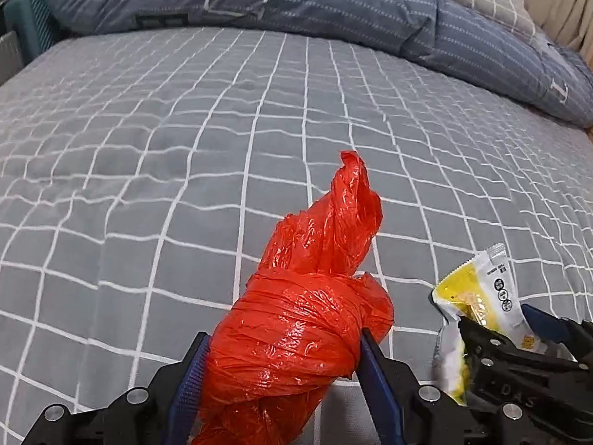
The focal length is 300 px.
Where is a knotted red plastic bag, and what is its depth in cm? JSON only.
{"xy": [284, 361], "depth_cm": 8.9}
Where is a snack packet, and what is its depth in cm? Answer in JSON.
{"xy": [486, 287], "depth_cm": 18.8}
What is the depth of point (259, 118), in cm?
27.9
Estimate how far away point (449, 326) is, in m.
0.171
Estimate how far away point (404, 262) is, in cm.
19.9
